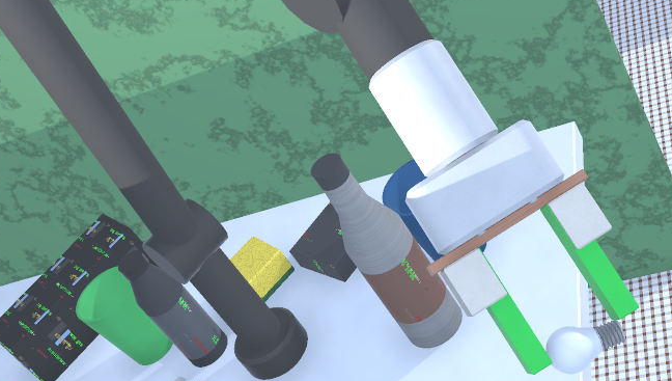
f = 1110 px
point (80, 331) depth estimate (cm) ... 135
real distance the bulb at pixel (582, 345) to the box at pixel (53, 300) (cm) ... 87
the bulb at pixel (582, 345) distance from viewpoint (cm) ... 60
